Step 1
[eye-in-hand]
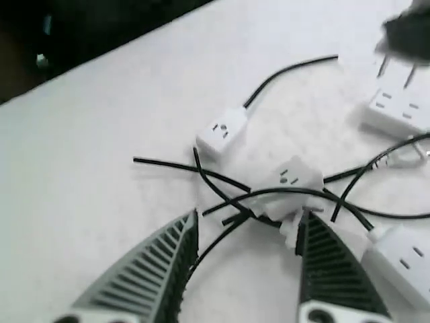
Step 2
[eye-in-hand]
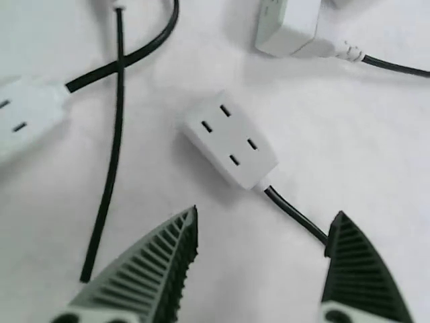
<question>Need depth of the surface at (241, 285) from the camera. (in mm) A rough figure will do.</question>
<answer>187mm</answer>
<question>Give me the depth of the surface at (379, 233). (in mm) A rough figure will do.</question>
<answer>205mm</answer>
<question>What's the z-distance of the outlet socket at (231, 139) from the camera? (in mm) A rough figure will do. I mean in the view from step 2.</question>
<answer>165mm</answer>
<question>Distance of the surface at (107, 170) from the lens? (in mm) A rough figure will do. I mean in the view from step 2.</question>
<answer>172mm</answer>
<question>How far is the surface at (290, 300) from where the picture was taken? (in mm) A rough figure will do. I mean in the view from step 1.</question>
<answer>215mm</answer>
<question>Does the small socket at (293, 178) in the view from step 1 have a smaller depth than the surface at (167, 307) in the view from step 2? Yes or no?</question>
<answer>No</answer>
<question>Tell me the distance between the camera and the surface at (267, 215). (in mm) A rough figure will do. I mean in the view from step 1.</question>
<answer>237mm</answer>
